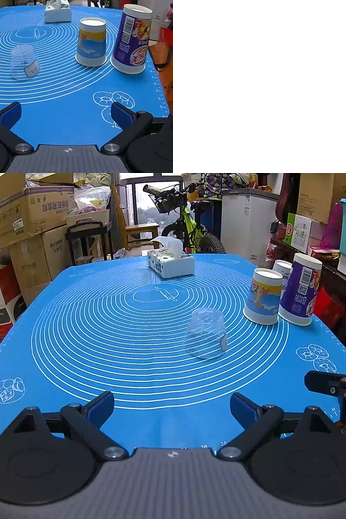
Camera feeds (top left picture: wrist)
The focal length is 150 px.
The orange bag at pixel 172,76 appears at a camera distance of 22.7 inches.
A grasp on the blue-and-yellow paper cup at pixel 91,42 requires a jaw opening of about 2.2 inches.
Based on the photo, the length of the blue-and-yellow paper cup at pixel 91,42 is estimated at 3.9 inches.
